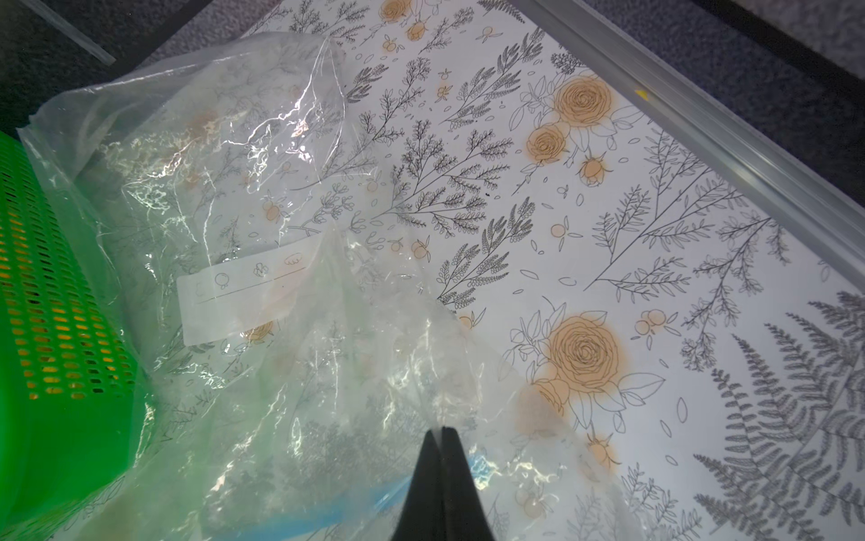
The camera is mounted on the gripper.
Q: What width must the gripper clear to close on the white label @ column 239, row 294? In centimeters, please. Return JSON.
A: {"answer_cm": 6.0}
